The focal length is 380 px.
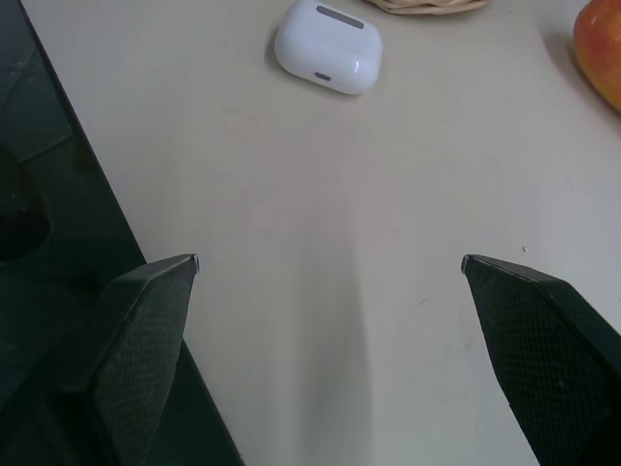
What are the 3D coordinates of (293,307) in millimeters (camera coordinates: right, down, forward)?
(-5, 30, 151)

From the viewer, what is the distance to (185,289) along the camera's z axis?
0.10 m

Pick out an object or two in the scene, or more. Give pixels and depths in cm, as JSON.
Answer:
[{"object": "case", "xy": [328, 45], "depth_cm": 20.0}, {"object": "mango", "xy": [600, 59], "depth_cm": 27.5}]

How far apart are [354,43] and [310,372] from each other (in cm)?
16.6

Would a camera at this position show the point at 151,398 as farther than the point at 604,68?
No

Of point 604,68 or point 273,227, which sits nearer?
point 273,227

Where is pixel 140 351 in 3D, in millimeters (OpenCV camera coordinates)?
(-28, 21, 66)

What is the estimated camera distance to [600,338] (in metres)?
0.06

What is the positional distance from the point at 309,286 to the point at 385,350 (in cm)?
3.9

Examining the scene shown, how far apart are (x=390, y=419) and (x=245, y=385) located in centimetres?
5.4

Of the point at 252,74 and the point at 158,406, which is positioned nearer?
the point at 158,406

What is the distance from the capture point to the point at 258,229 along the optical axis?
0.16 m

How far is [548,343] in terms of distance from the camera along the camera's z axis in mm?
67

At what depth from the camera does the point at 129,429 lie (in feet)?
0.20

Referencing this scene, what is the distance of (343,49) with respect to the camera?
20.1 centimetres

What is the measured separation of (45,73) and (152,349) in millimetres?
172

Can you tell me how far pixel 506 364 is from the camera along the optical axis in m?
0.08

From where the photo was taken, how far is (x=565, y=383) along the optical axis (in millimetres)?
63
